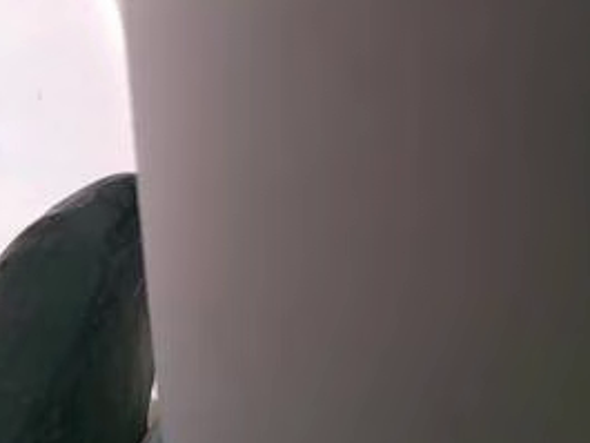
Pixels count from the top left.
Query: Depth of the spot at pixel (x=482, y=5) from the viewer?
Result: The spot at pixel (x=482, y=5) is at a depth of 5 centimeters.
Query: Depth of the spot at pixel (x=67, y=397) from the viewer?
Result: The spot at pixel (x=67, y=397) is at a depth of 6 centimeters.
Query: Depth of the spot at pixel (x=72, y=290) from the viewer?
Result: The spot at pixel (x=72, y=290) is at a depth of 7 centimeters.
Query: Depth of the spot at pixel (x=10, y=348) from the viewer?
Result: The spot at pixel (x=10, y=348) is at a depth of 6 centimeters.
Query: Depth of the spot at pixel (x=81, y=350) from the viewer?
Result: The spot at pixel (x=81, y=350) is at a depth of 6 centimeters.
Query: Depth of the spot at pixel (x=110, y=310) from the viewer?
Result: The spot at pixel (x=110, y=310) is at a depth of 7 centimeters.
